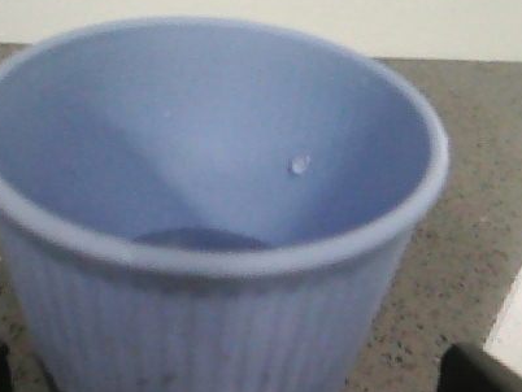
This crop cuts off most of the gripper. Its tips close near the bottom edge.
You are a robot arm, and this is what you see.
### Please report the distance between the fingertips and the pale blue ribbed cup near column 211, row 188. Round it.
approx. 6 cm

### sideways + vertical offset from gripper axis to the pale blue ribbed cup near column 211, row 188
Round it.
1 cm to the left; 2 cm up

